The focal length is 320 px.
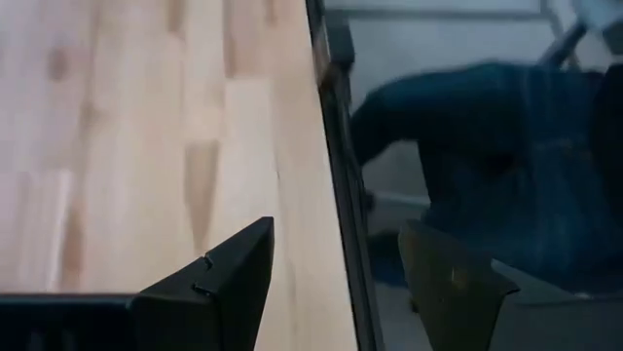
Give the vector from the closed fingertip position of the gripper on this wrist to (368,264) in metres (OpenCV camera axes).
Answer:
(0.039, 0.058, 0.171)

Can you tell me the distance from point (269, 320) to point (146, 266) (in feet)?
0.361

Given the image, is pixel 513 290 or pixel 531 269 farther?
pixel 531 269

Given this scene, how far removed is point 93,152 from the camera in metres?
0.282

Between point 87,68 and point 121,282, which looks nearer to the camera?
point 121,282

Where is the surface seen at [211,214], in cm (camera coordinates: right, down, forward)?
(-9.0, 3.3, 27.9)

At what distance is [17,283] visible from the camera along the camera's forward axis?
0.789 feet

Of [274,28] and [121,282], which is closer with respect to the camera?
[121,282]

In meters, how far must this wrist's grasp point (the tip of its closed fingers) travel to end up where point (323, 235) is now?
0.180

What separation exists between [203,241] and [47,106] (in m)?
0.196

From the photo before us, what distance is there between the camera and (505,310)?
0.056 meters

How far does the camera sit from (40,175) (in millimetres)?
269

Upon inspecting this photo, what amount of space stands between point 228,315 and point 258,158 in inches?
9.64

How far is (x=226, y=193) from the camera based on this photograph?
0.287 meters

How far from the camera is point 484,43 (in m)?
1.602

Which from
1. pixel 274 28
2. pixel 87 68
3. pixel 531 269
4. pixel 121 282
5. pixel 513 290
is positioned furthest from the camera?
pixel 531 269

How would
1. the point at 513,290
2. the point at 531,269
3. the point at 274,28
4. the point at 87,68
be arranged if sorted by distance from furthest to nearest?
the point at 531,269, the point at 274,28, the point at 87,68, the point at 513,290

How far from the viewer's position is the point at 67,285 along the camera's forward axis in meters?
0.245

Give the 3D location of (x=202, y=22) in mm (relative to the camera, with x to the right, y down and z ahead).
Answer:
(-122, -171, 345)

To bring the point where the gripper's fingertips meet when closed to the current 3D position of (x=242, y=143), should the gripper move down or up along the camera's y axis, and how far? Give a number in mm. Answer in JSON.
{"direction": "up", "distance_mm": 52}

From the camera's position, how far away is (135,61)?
0.318m

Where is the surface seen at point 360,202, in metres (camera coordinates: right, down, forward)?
(0.045, 0.023, 0.302)

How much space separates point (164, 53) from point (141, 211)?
0.168 meters

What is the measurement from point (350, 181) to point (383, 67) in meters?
1.279

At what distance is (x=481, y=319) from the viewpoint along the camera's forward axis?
0.063 meters

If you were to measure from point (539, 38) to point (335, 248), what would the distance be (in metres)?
2.011

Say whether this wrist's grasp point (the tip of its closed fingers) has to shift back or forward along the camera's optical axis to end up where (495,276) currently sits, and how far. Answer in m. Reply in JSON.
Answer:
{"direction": "back", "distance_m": 0.044}
